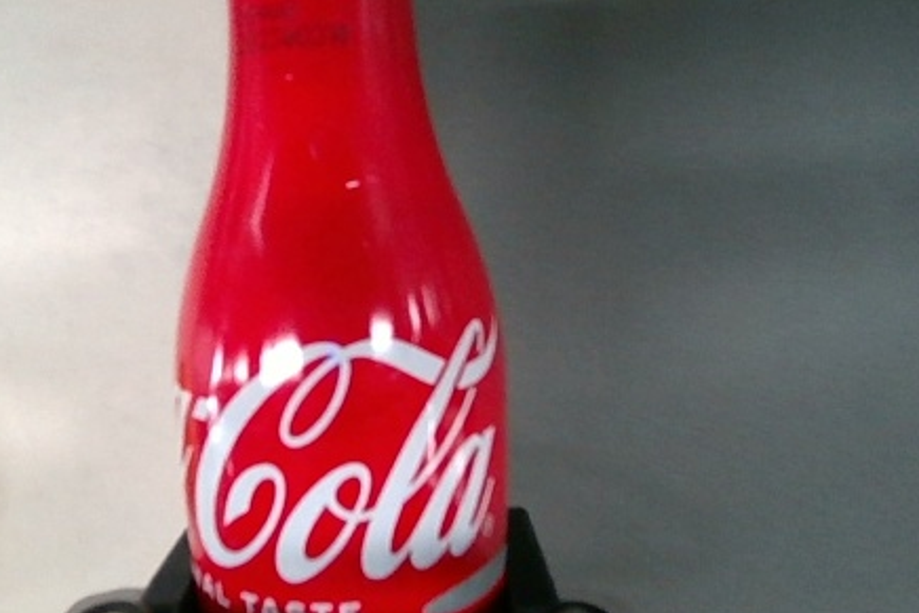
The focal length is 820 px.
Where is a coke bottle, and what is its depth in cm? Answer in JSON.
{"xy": [344, 373], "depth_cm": 10.0}
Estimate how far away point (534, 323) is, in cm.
24.4
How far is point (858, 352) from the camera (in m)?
0.25
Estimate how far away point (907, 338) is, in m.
0.25
